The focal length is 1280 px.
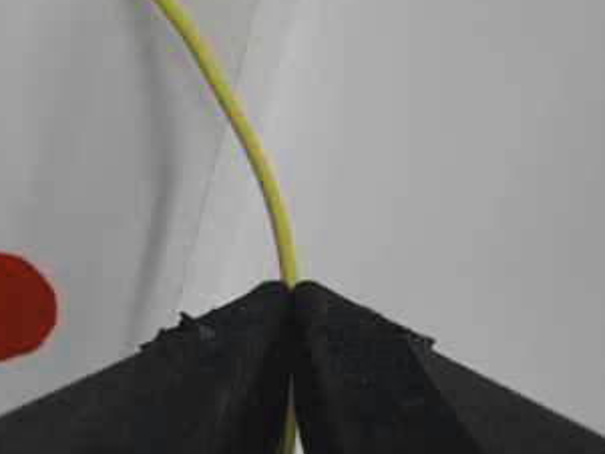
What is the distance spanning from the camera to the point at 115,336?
0.635 feet

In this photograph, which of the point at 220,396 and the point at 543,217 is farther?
the point at 543,217

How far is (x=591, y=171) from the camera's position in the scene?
222 mm

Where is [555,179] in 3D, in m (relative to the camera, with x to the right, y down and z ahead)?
(0.044, -0.008, 0.221)

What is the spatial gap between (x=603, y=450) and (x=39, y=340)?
0.396ft

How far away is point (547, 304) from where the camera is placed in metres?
0.222

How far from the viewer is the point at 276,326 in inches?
5.85

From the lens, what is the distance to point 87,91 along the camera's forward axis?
0.625 ft

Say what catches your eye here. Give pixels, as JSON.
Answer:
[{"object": "solder", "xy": [232, 115]}]

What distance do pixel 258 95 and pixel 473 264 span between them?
1.85 inches

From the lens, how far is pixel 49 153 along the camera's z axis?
7.49 inches

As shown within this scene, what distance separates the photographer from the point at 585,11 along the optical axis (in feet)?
0.724

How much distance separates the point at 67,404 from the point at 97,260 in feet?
0.315

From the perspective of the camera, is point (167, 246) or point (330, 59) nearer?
point (167, 246)

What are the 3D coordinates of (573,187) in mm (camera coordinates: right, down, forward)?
(47, -7, 222)

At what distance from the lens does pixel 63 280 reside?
0.629 ft

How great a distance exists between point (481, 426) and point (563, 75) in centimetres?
13.6
